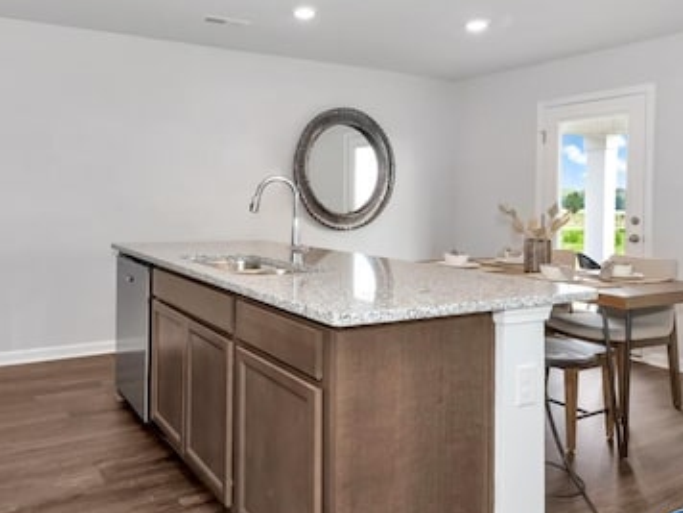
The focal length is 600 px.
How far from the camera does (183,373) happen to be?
2458mm

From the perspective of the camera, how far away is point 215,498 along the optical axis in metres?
2.32

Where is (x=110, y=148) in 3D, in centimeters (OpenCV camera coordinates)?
(-170, -79, 419)

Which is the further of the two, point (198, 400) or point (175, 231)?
point (175, 231)

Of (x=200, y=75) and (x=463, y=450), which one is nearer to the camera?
(x=463, y=450)

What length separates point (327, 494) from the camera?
5.33 ft

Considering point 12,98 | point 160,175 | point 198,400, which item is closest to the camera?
point 198,400

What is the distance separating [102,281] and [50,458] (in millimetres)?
1864

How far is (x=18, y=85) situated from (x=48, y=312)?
62.3 inches

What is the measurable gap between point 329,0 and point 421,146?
2.60 meters

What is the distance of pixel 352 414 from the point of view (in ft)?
5.29

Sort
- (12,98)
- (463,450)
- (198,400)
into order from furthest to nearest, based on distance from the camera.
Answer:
(12,98) > (198,400) > (463,450)

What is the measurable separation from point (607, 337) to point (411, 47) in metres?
2.81

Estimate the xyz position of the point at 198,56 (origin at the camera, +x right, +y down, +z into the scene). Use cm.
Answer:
(-113, -158, 459)

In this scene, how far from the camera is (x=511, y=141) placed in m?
5.83

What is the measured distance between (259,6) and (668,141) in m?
3.09

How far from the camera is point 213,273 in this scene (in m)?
2.16

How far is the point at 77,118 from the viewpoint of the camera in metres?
4.03

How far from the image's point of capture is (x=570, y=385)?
293 centimetres

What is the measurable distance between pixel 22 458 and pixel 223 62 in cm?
334

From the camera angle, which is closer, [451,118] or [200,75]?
[200,75]

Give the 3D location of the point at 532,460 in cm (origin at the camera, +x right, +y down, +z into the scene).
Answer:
(55, 60, 193)

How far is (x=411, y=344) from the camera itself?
5.61 ft
